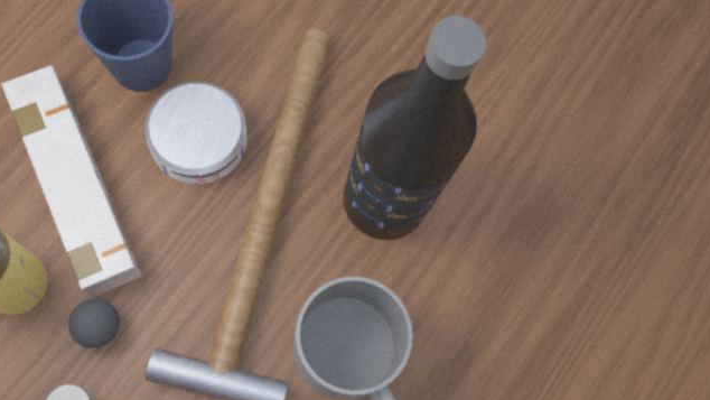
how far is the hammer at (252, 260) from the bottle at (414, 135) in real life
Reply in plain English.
I get 222 mm.

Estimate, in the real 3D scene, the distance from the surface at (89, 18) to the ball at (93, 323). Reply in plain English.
approx 248 mm

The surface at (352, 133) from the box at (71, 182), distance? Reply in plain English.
Somewhere around 246 mm.

